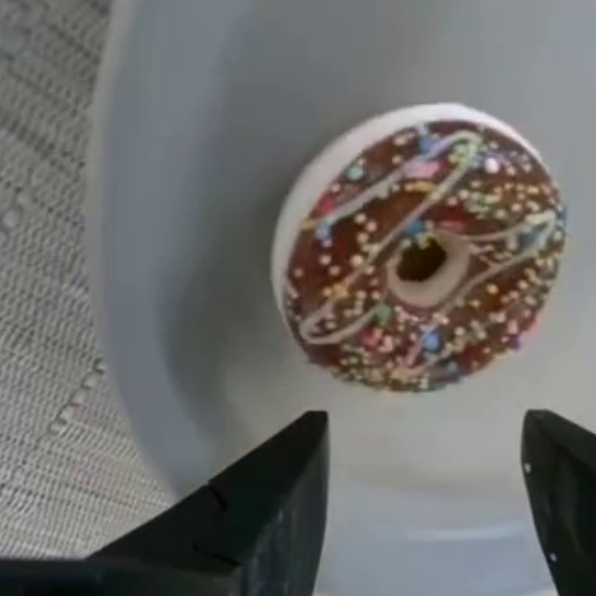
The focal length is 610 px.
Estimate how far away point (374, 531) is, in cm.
13.8
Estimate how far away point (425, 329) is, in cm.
10.0
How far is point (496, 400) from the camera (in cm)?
13.7
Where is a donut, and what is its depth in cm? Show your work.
Pixel: (419, 240)
Edges: (282, 317), (554, 180)
Span in pixels = √((554 − 282)² + (317 − 180)²) = 305 px
Physical span ≈ 4.8 cm
Depth = focal length × physical span / span in pixels = 610 × 4.8 / 305 = 9.6 cm
